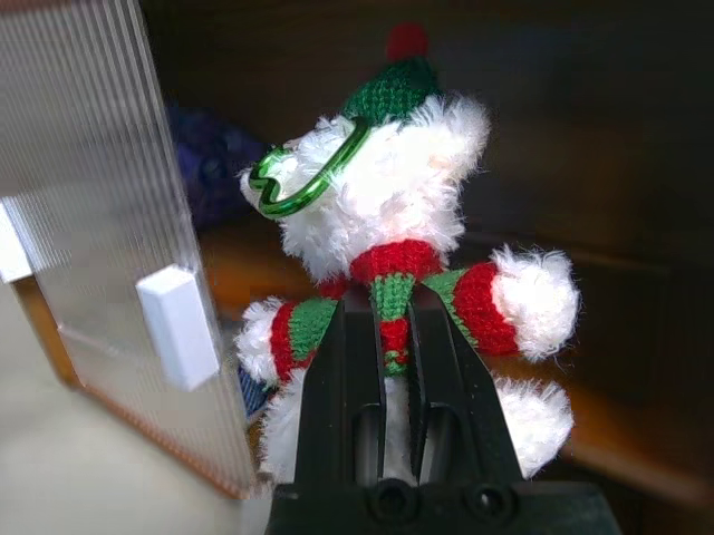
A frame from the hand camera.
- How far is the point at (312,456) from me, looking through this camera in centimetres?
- Approx. 6.6 centimetres.
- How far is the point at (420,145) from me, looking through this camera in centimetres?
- Approx. 11.6 centimetres.
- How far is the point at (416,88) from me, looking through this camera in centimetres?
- Approx. 11.8 centimetres.
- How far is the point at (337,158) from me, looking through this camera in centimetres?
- Approx. 11.2 centimetres.
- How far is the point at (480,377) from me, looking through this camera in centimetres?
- Approx. 7.7 centimetres.
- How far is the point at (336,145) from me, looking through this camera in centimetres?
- Approx. 11.7 centimetres.
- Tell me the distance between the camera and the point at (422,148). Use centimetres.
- Approx. 11.6 centimetres.
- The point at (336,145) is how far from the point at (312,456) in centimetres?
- Approx. 8.0 centimetres.
